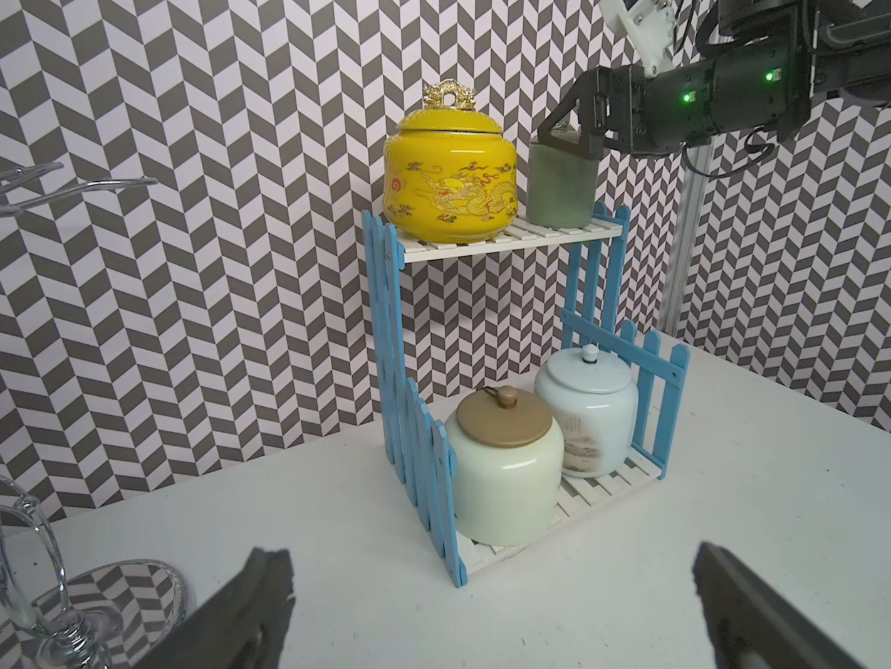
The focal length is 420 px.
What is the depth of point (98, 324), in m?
0.438
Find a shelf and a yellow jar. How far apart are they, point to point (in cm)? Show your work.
Shelf: pixel (512, 239), depth ≈ 43.3 cm
Yellow jar: pixel (448, 177), depth ≈ 36.3 cm
Offset across the image ≈ 7.2 cm
Depth offset = 43.3 - 36.3 = 7.0 cm
Total distance = √(offset across the image² + depth offset²) = √(7.2² + 7.0²) = 10.0 cm
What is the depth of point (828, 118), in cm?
67.5
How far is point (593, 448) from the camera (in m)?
0.469
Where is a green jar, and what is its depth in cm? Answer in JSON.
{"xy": [561, 184], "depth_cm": 46.6}
